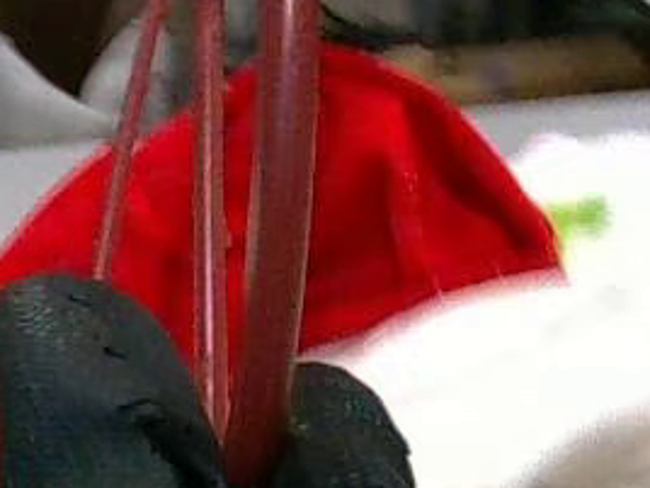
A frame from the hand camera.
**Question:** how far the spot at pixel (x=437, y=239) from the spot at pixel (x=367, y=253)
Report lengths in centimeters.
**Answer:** 1.7 cm

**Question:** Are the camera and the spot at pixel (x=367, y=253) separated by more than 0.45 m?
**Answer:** No

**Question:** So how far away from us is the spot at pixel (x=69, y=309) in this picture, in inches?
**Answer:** 3.1 in

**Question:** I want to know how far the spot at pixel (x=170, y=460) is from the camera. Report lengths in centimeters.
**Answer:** 6.6 cm

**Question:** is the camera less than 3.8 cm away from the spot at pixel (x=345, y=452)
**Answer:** No

